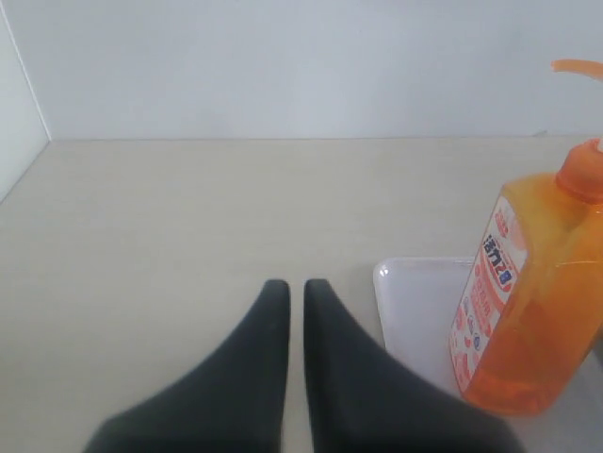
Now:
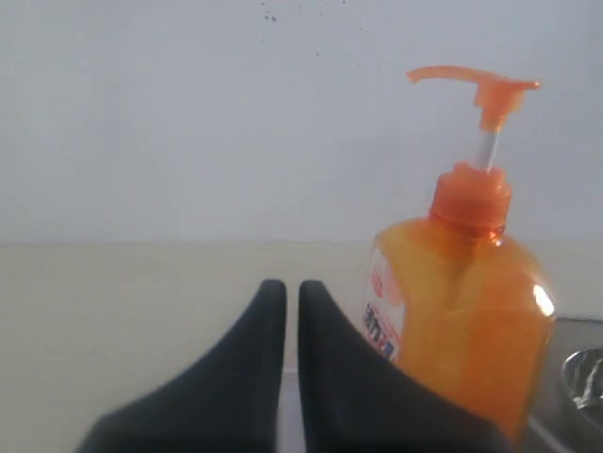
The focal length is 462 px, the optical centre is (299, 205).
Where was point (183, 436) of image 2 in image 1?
on the gripper
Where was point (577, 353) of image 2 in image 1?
out of view
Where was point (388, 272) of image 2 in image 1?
[515, 223]
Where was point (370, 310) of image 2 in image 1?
[492, 241]
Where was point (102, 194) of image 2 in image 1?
[235, 96]
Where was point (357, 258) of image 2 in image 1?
[464, 154]
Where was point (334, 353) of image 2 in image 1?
on the gripper
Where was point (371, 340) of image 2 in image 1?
[489, 262]
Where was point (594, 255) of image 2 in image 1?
out of view
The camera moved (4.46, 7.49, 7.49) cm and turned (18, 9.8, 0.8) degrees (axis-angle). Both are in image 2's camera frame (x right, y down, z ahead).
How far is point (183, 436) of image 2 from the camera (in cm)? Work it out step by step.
In image 1: it moves with the camera, so can't triangulate
Estimated depth ≈ 5.1 cm
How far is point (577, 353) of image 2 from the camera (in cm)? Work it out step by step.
In image 1: out of view, so can't triangulate
Estimated depth ≈ 38.2 cm
